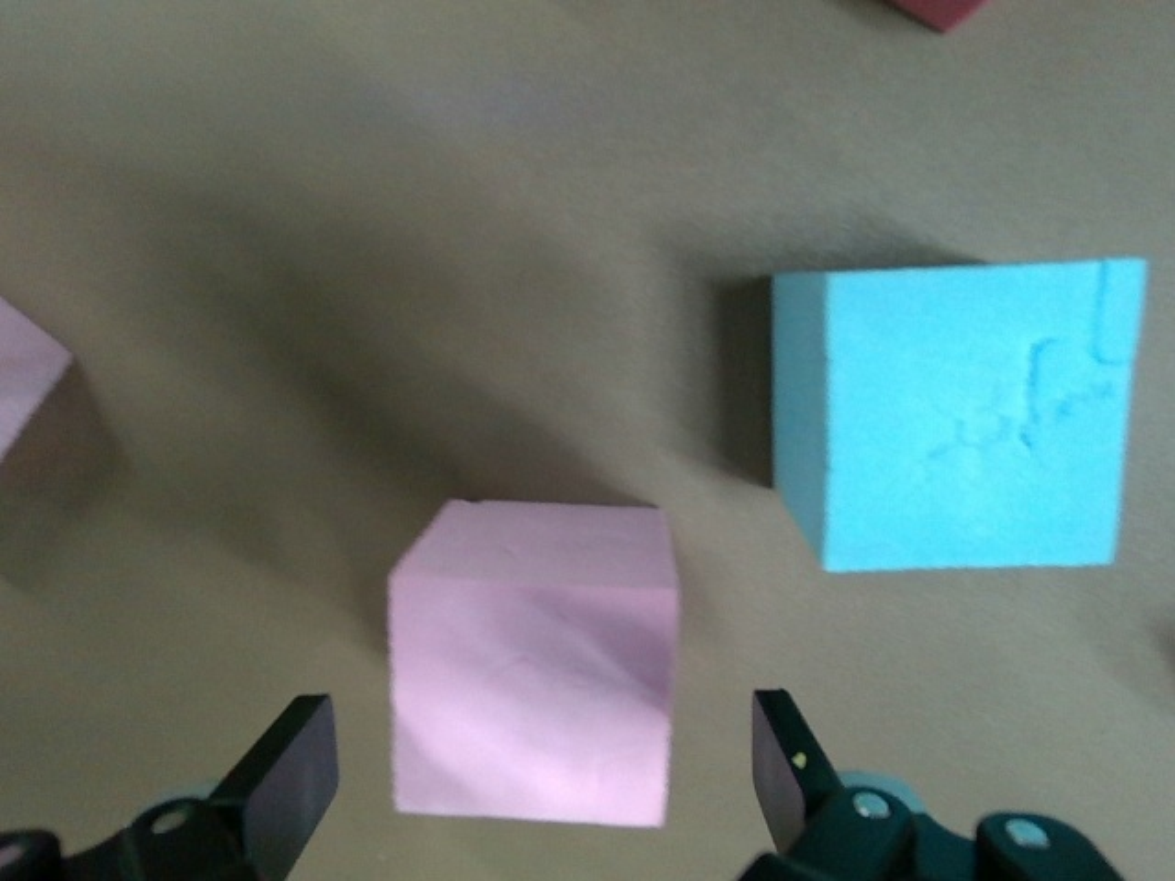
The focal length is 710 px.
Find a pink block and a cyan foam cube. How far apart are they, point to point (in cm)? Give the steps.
Pink block: pixel (537, 610), depth ≈ 15.1 cm
Cyan foam cube: pixel (951, 399), depth ≈ 13.8 cm
Difference in the image plane ≈ 9.3 cm
Depth difference = 15.1 - 13.8 = 1.3 cm
Total distance = √(difference in the image plane² + depth difference²) = √(9.3² + 1.3²) = 9.4 cm
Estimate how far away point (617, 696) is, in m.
0.153
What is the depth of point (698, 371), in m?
0.197
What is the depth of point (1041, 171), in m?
0.182
